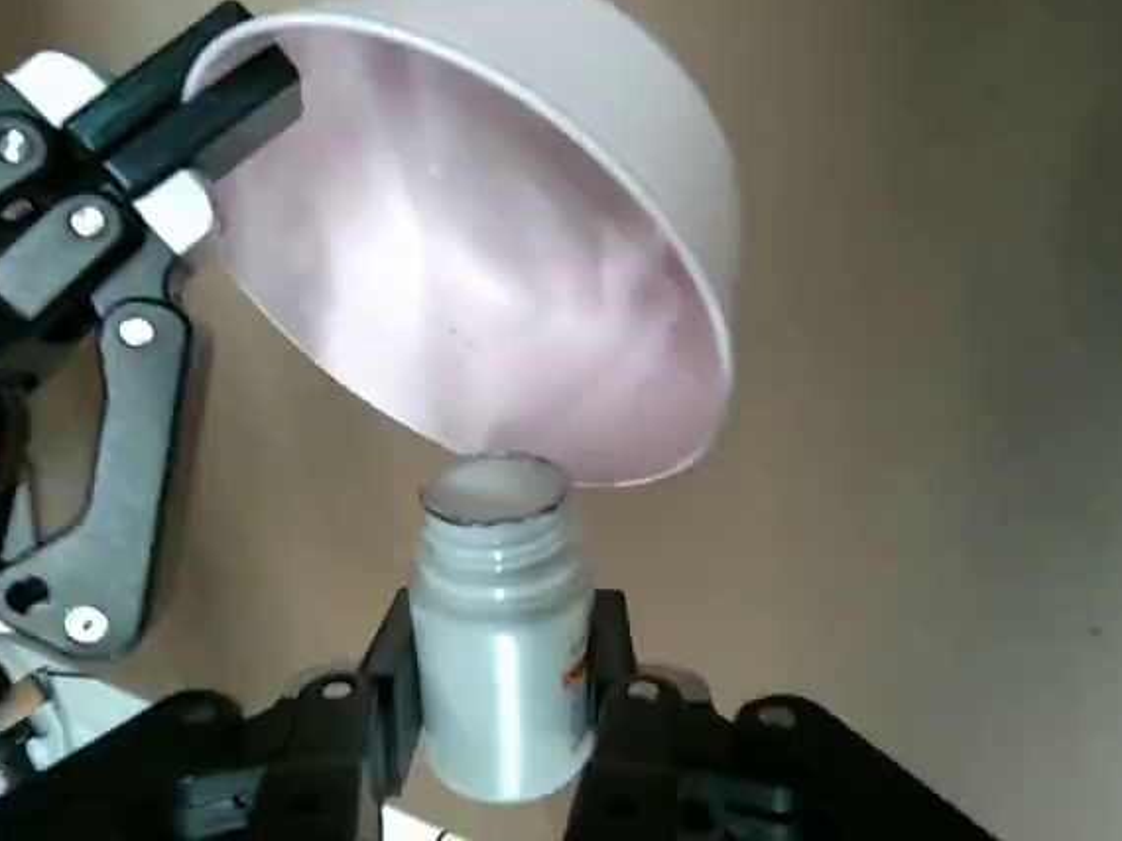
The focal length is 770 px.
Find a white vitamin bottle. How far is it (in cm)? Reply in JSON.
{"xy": [500, 583], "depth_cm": 12.0}
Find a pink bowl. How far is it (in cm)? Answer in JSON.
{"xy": [475, 258], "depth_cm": 18.2}
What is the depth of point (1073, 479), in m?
0.301
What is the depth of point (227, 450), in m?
0.575
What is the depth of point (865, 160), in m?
0.300
